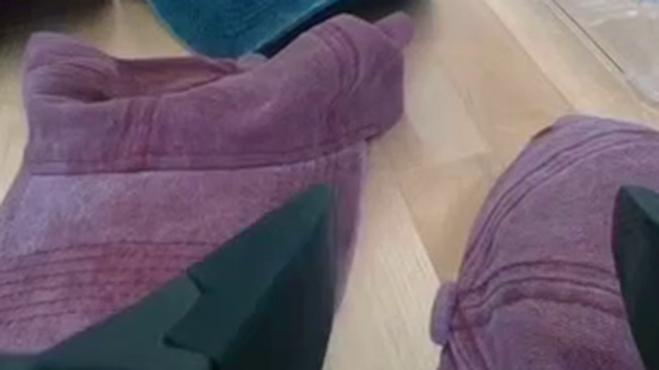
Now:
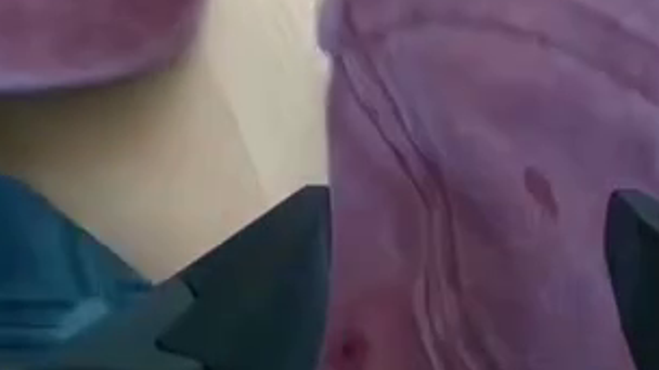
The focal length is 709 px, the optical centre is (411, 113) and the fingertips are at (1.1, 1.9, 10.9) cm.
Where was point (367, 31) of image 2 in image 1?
[472, 316]
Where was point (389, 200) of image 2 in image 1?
out of view
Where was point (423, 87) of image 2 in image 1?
[517, 351]
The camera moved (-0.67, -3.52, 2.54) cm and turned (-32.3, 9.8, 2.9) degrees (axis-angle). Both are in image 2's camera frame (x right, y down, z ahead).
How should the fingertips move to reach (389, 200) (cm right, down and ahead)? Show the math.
In image 1: out of view, so can't triangulate
Depth by eye ~ 16.4 cm
Right of the camera = (x - centre x) * depth / focal length = (389 - 411) * 16.4 / 709 = -0.5 cm
Down from the camera = (y - centre y) * depth / focal length = (200 - 113) * 16.4 / 709 = 2.0 cm
From the fingertips = (right, down, depth) - fingertips = (-0.5, 2.0, 16.4) - (1.1, 1.9, 10.9) = (-1.6, 0.1, 5.5) cm
Between the fingers? no
